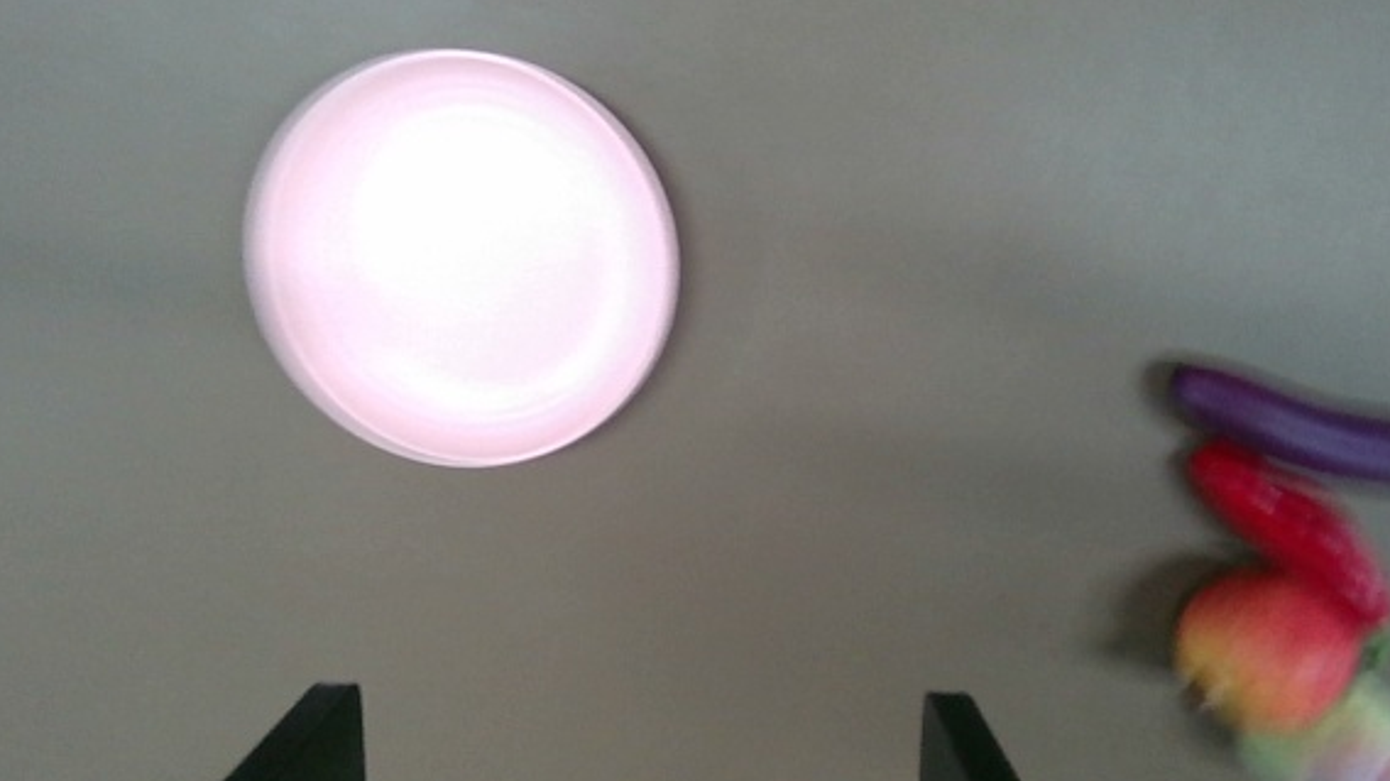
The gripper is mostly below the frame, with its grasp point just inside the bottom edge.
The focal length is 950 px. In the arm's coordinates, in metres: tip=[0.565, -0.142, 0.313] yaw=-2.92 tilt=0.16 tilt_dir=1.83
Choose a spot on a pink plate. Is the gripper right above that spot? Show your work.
Pink plate: at (463, 248)
Where the gripper would land: (678, 354)
Error right in the image ≈ -0.103 m
Error up in the image ≈ 0.056 m
Image right, in the arm's axes = (cos(yaw), sin(yaw)) = (cos(-2.92), sin(-2.92)) = (-0.976, -0.220)
Image up, in the arm's axes = (-sin(yaw), cos(yaw)) = (0.220, -0.976)
Move = error right × image right + error up × image up = -0.103 × (-0.976, -0.220) + 0.056 × (0.220, -0.976) = (0.113, -0.032) m
Target = tip + move = (0.565, -0.142) + (0.113, -0.032) = (0.678, -0.174) m
Distance to move = √(0.113² + (-0.032)²) = 0.117 m
Lined up (within 0.02 m)? 0.117 ≥ 0.02, so no
